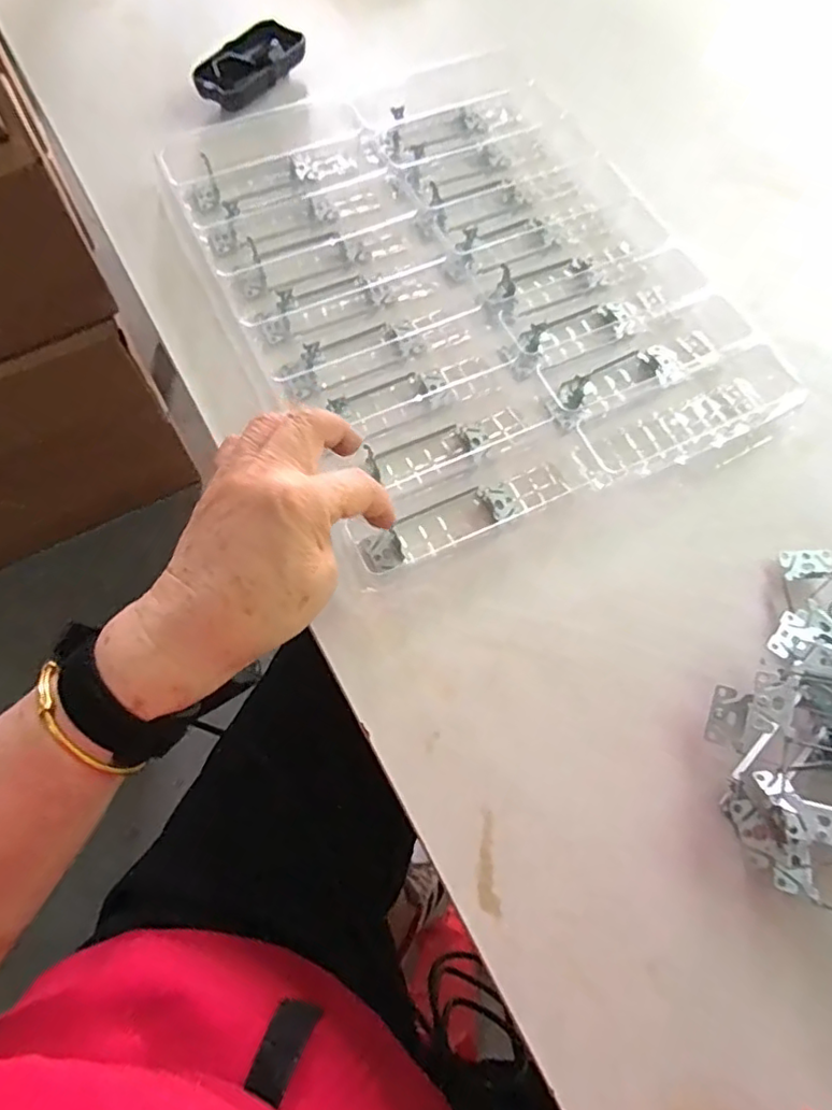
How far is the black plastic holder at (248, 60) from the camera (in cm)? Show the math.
Endpoints: (206, 100), (298, 31)
True size ≈ 10.4 cm
Size in the image = √((298 - 206)² + (100 - 31)²) = 115 px
Focal length ≈ 630 px
Distance = focal length · true size / size in the image = 630 · 10.4 / 115 = 57.0 cm
